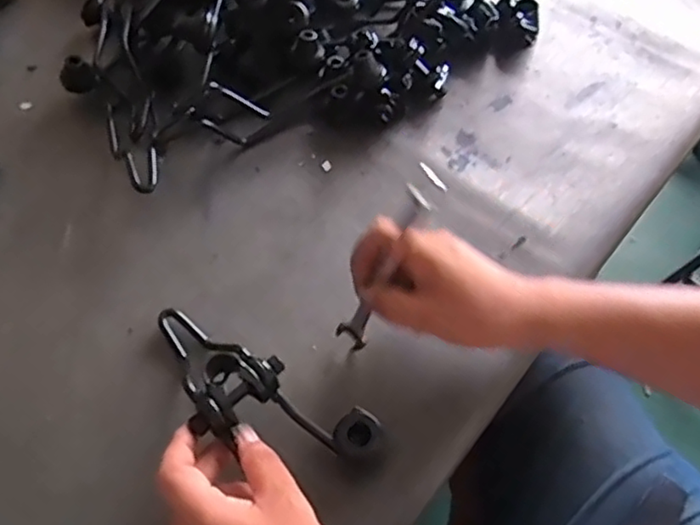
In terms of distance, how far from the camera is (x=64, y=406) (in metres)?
0.466

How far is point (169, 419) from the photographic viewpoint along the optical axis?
1.500ft

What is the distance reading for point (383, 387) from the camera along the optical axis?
47.5cm

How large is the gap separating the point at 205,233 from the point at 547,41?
44.6cm

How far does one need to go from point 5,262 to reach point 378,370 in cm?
33.3

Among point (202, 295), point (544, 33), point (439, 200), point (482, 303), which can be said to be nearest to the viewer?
point (482, 303)

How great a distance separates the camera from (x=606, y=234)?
573 millimetres

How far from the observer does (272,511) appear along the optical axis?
1.186 feet

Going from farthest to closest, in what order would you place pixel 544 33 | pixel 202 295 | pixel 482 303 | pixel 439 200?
pixel 544 33
pixel 439 200
pixel 202 295
pixel 482 303

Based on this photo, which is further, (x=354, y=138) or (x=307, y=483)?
(x=354, y=138)

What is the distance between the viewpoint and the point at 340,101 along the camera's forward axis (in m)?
0.617

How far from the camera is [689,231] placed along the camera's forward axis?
4.862ft

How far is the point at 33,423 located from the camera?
458mm

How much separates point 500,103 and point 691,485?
0.407 meters

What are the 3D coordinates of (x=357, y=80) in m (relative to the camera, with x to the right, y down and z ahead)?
(0.007, -0.176, 0.608)

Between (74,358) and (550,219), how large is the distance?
0.419 metres

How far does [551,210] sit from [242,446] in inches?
13.66

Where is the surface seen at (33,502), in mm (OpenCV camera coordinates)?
(-214, 162, 425)

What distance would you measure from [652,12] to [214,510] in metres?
0.736

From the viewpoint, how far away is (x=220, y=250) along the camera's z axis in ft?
1.786

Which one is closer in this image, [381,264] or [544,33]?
[381,264]

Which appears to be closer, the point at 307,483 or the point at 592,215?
the point at 307,483

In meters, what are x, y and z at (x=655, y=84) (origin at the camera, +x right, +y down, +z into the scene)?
(0.331, -0.193, 0.682)
